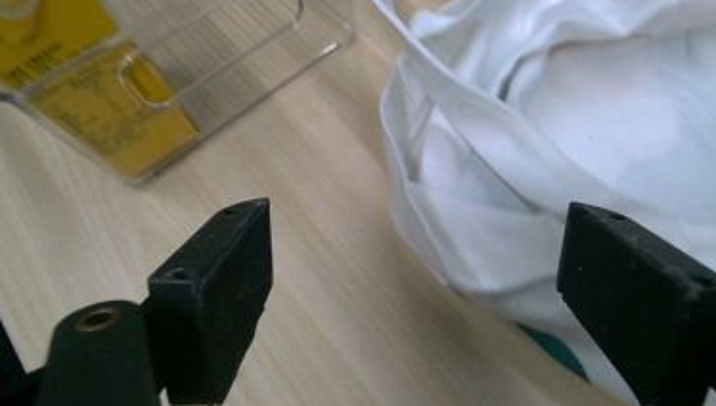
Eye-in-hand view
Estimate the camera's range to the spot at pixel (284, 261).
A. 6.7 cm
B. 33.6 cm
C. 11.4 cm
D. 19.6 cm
D
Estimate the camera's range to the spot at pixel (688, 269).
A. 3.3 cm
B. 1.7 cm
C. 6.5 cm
C
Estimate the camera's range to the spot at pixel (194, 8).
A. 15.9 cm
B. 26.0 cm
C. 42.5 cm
B
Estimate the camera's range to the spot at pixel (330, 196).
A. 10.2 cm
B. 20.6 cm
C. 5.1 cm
B
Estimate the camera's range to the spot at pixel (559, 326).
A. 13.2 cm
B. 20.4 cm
A
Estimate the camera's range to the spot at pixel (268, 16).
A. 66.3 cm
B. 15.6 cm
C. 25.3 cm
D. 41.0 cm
C
